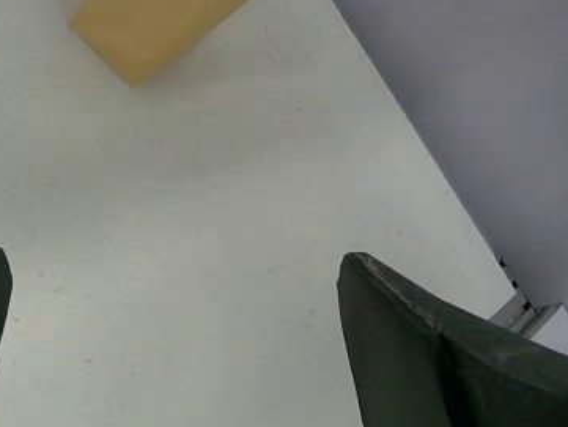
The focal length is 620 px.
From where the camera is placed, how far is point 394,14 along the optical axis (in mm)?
856

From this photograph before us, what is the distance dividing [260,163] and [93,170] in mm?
183

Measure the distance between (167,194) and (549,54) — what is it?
0.504 meters

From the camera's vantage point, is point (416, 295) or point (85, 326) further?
point (85, 326)

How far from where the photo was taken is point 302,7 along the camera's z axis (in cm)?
78.7

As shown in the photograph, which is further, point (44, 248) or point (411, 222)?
point (411, 222)

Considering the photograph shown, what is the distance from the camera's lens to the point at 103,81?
52.2cm

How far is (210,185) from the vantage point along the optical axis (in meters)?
0.551

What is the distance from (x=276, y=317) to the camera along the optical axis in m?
0.533

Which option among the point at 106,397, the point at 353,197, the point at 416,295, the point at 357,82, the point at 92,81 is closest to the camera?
the point at 416,295

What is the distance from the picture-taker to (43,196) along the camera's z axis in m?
0.437

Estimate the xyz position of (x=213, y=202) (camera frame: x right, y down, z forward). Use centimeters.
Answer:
(-6.3, -1.0, 54.4)

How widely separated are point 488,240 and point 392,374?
79.1 centimetres

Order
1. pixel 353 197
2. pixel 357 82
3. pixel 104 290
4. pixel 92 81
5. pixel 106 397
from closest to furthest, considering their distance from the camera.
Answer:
pixel 106 397 < pixel 104 290 < pixel 92 81 < pixel 353 197 < pixel 357 82

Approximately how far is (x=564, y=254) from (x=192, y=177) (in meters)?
0.512

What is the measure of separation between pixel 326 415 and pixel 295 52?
1.348ft

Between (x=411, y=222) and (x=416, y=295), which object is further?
(x=411, y=222)

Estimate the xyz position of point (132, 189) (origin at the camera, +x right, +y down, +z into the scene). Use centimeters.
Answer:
(-12.3, -1.9, 49.2)

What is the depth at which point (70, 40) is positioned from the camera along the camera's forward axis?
51.7cm

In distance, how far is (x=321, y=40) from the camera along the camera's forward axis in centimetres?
77.9

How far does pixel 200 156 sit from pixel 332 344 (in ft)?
0.670

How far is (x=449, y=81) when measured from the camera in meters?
0.839

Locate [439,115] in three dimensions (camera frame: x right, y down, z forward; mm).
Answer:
(205, -131, 859)
